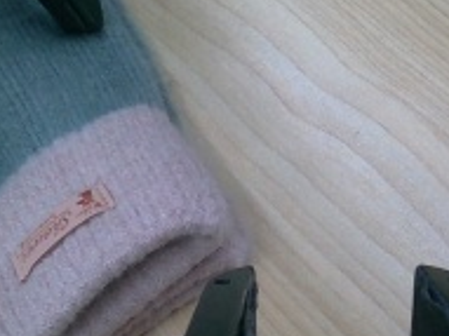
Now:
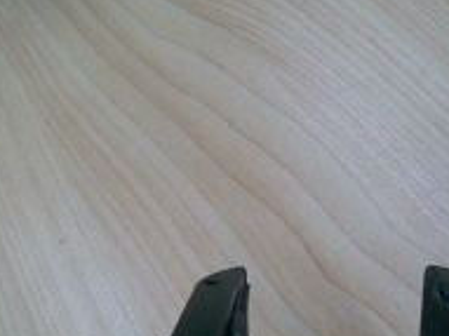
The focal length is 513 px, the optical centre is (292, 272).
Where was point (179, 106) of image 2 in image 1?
out of view
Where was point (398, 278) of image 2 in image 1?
[357, 109]
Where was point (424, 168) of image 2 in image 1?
[373, 16]
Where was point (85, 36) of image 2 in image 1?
out of view
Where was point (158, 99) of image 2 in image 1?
out of view
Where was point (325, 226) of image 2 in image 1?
[288, 70]
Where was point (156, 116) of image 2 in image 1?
out of view
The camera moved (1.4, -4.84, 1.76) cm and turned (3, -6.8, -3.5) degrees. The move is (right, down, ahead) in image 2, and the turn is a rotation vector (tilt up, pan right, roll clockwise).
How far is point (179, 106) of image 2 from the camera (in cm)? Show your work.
In image 1: out of view, so can't triangulate
Depth: about 19.7 cm
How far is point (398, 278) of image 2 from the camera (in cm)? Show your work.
In image 1: (357, 109)
Lens distortion: small
Without the rotation = (357, 109) rotated by (-3, 6.8, 3.5) degrees = (428, 141)
Parallax in y = 141 - 278 = -137 px
Pixels from centre = 141 - 272 = -131 px
Depth = (focal length * move down - pixels from centre * move ahead) / parallax = (513 * (-4.84) - (-131) * 1.76) / (-137) = (-2482.92 - (-230.56)) / (-137) = -2252.36 / (-137) = 16.4 cm
